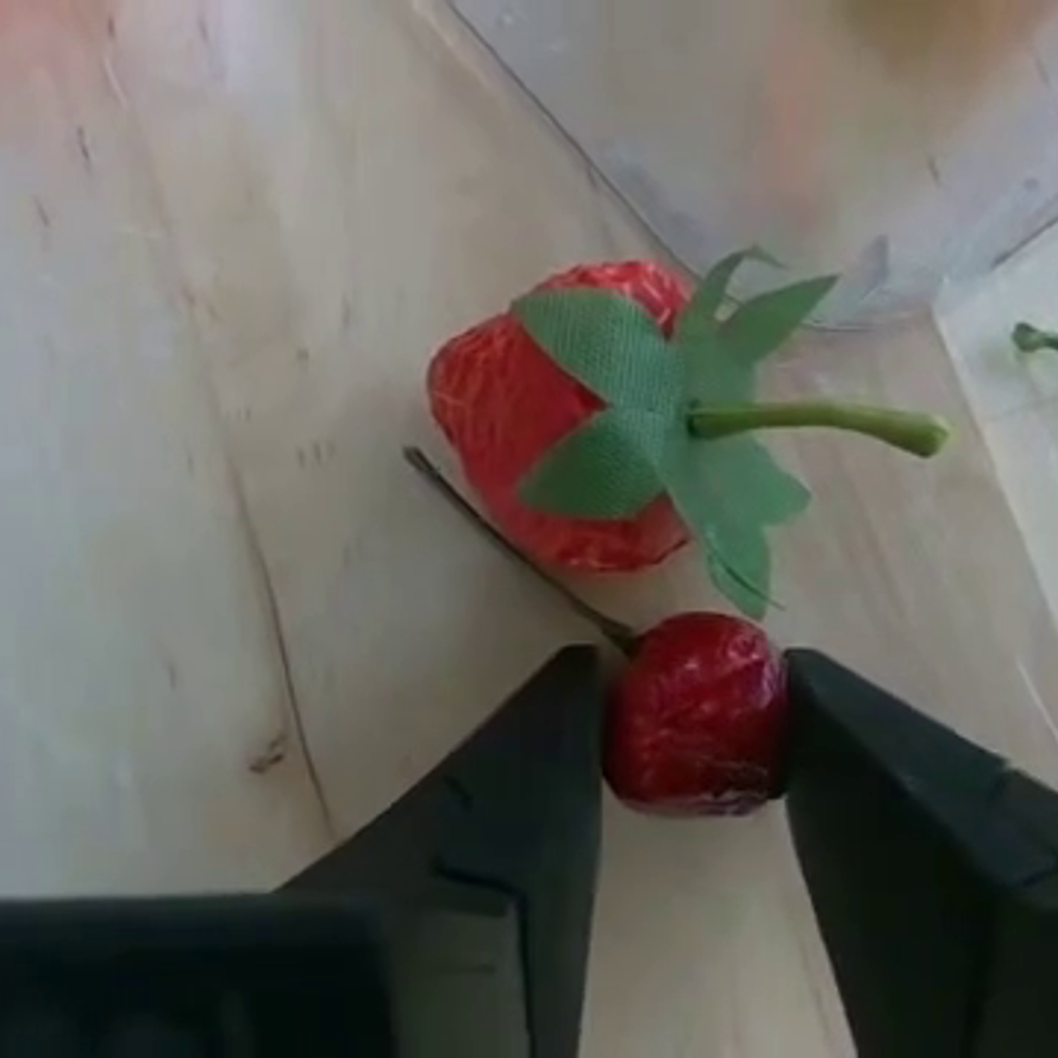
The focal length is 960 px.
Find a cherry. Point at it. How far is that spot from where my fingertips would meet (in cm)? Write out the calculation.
Where the fingertips would meet: at (715, 691), depth ≈ 10.9 cm
Cherry: at (697, 715), depth ≈ 9.5 cm
Forward = object depth − fingertip depth = 9.5 − 10.9 = -1.4 cm
Right of the fingertips ≈ -0.3 cm
Down from the fingertips ≈ 0.0 cm
Total distance = √(forward² + right² + down²) = √((-1.4)² + (-0.3)² + 0.0²) = 1.4 cm
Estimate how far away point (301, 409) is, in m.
0.112
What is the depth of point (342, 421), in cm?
11.3
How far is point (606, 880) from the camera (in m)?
0.107
